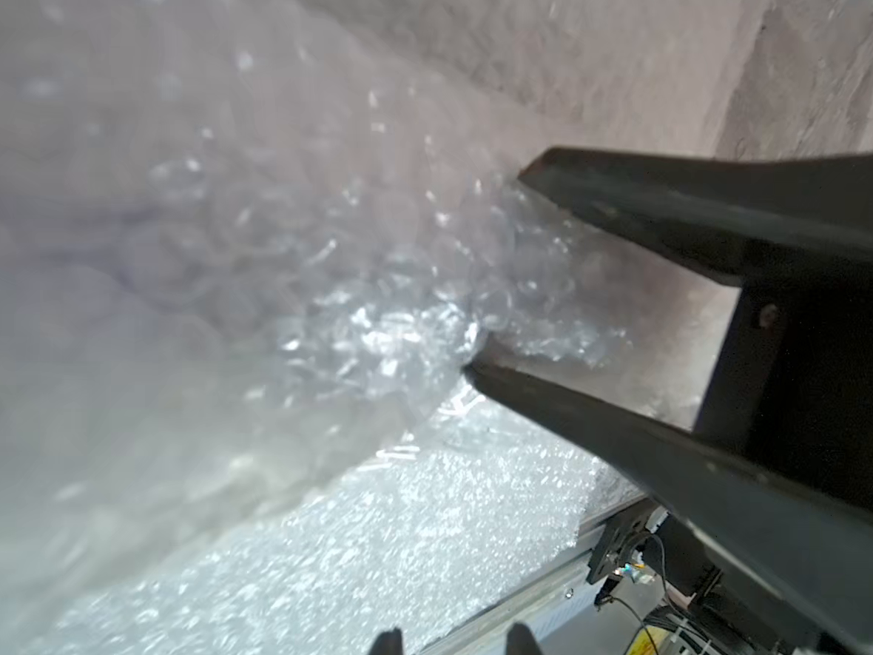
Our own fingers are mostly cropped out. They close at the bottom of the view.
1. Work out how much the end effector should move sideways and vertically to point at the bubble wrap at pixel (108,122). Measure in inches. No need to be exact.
2 in to the left, 3 in up.
